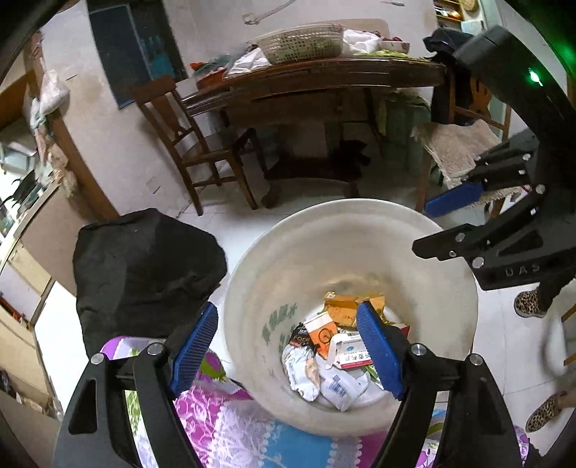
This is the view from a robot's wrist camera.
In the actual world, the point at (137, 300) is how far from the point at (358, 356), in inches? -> 32.2 in or so.
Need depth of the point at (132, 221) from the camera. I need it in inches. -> I'd say 37.8 in.
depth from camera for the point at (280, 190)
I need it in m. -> It's about 1.307 m away.
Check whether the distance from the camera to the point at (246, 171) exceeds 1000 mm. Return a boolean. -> True
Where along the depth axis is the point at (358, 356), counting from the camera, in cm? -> 27.2 cm or so.
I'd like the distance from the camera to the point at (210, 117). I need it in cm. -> 149.6 cm.
